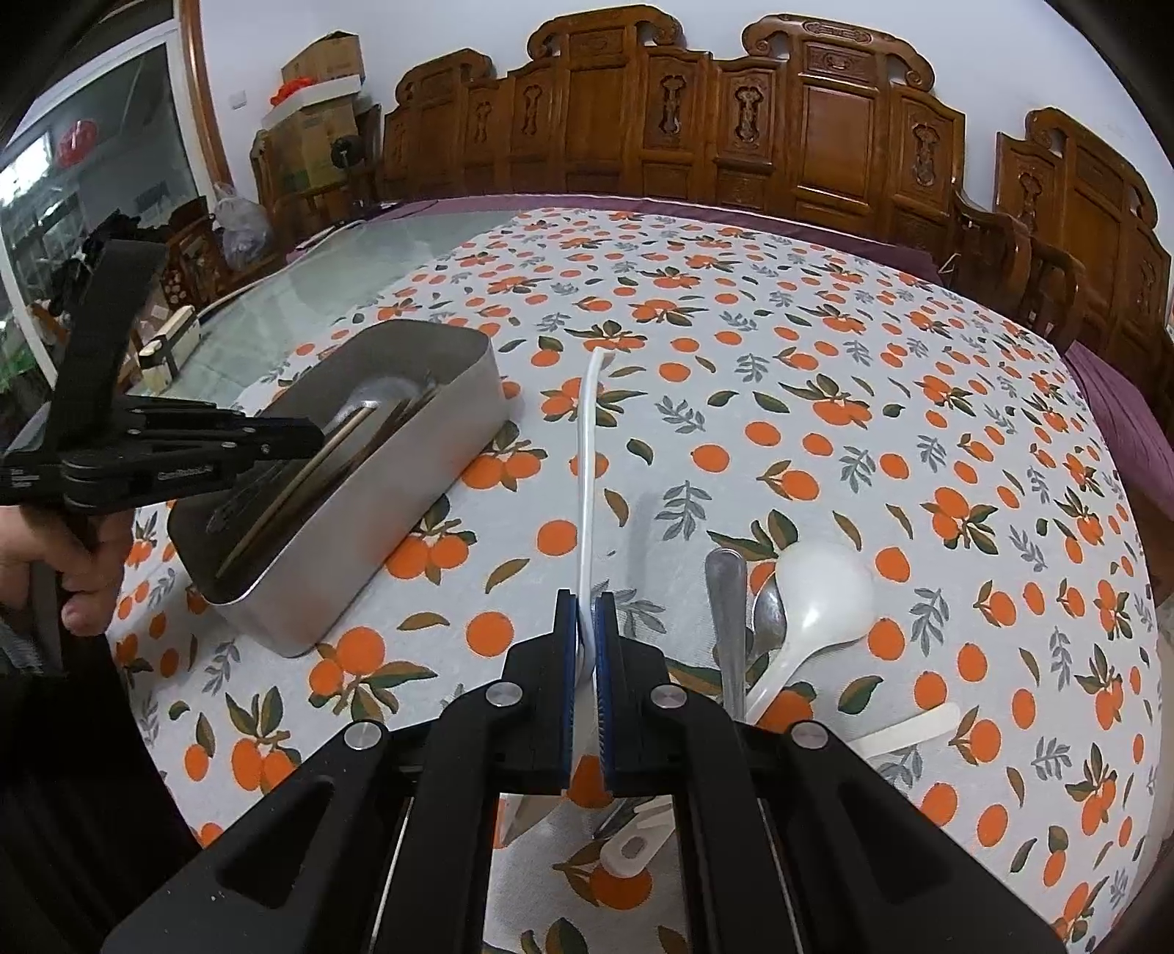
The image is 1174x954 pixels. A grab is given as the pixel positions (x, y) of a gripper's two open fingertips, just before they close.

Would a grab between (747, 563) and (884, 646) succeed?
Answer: Yes

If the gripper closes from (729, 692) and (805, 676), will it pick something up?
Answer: No

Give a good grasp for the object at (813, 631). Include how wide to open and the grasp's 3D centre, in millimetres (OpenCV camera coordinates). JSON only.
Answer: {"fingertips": [[748, 561], [883, 649]], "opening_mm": 76, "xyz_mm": [101, 48, 174]}

